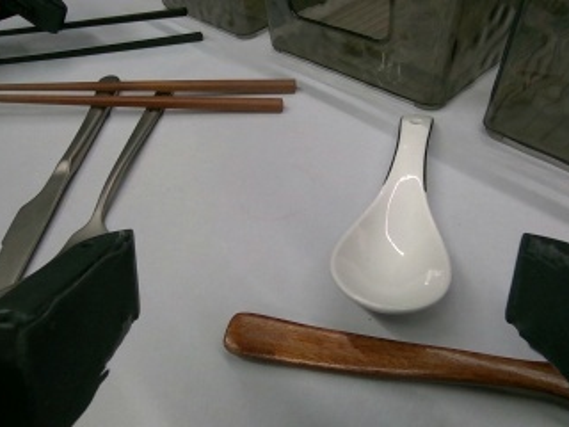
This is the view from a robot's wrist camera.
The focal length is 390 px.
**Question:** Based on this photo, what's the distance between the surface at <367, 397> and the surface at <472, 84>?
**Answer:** 19.2 centimetres

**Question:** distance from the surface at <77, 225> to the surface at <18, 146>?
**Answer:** 10.7 centimetres

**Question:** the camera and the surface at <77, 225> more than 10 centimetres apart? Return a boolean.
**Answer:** true

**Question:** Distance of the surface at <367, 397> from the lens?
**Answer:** 12.6 centimetres

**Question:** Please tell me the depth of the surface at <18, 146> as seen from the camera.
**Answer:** 25.9 centimetres

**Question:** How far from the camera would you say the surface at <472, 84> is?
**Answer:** 23.0 centimetres

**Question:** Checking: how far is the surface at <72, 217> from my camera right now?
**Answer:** 20.4 centimetres

